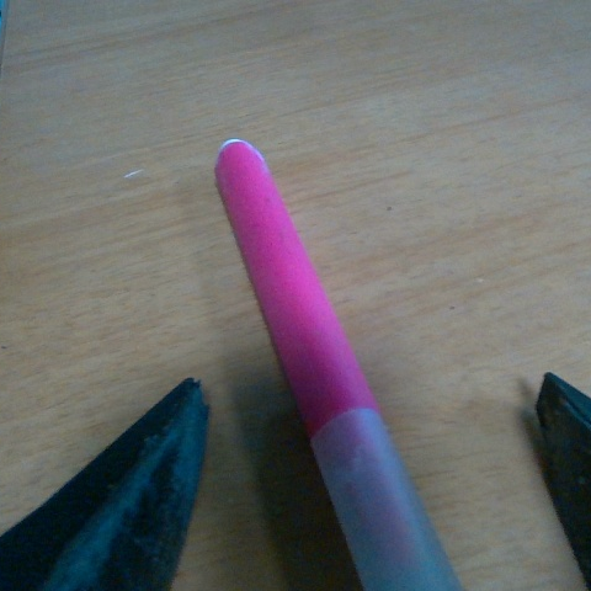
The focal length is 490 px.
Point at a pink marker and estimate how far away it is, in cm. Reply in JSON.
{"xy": [397, 550], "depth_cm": 7.8}
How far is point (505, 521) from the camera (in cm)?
9.1
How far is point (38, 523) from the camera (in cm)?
6.3
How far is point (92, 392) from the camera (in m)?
0.111
